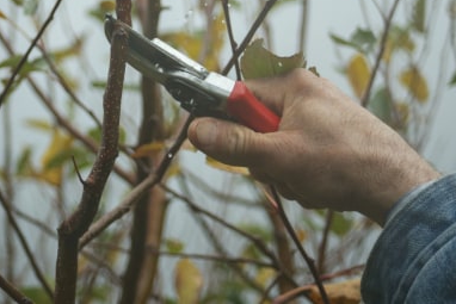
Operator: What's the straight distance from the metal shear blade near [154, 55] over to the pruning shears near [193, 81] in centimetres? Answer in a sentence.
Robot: As the crow flies, the metal shear blade near [154, 55] to the pruning shears near [193, 81] is 2.8 centimetres.
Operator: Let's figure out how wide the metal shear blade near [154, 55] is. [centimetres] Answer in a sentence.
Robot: The estimated width of the metal shear blade near [154, 55] is 2.3 centimetres.
